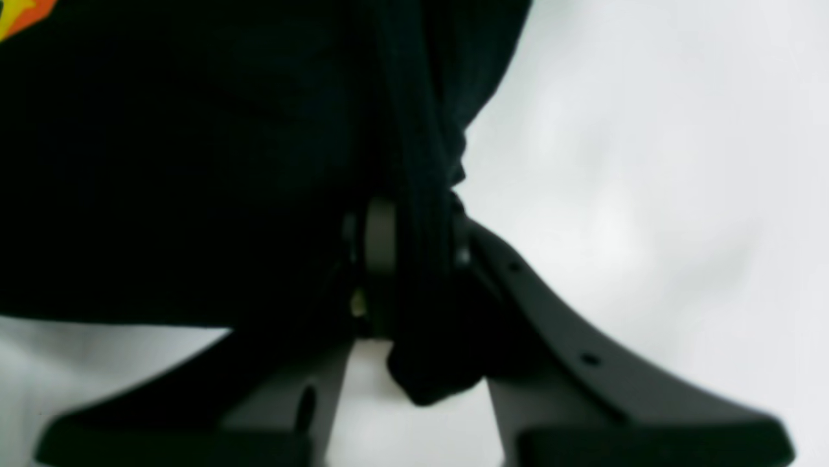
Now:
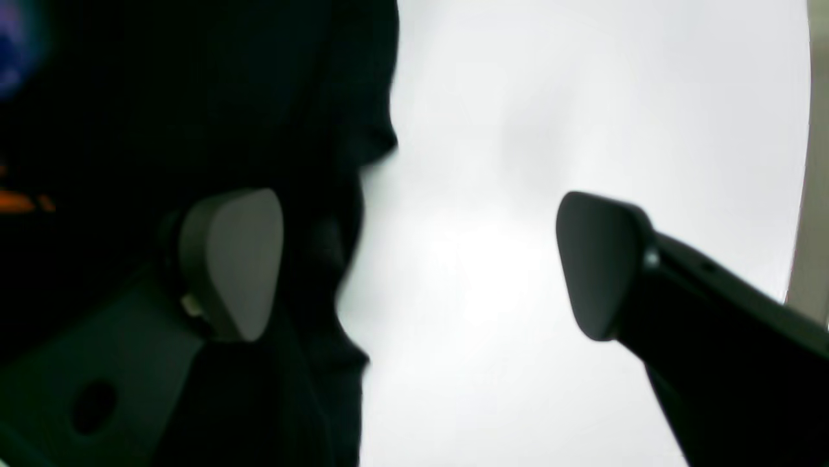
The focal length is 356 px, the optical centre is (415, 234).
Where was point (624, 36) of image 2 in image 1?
out of view
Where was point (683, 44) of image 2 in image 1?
out of view
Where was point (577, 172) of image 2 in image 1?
out of view
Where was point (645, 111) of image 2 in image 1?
out of view
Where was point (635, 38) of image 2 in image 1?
out of view
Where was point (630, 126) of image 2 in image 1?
out of view
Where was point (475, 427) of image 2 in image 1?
out of view
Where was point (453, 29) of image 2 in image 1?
out of view
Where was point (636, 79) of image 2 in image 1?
out of view
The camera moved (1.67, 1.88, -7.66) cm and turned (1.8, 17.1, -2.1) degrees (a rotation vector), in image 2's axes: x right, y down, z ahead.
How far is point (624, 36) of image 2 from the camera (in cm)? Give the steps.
Same point in image 1: out of view, so can't triangulate
Estimated depth ≈ 25.4 cm
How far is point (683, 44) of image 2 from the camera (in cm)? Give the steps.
Same point in image 1: out of view, so can't triangulate
Estimated depth ≈ 27.0 cm
